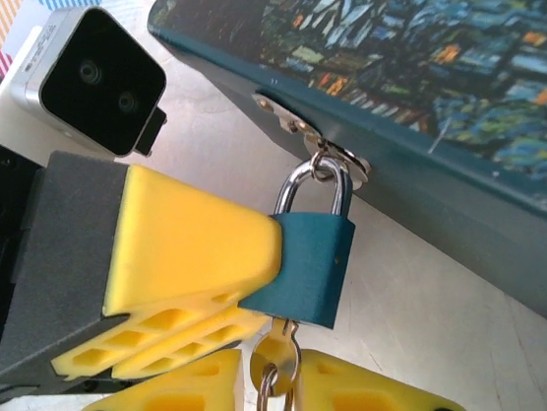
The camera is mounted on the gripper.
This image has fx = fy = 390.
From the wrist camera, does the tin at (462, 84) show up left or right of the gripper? right
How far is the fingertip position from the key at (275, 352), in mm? 12
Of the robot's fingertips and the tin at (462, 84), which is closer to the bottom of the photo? the robot's fingertips
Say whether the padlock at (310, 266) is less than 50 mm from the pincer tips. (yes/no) yes
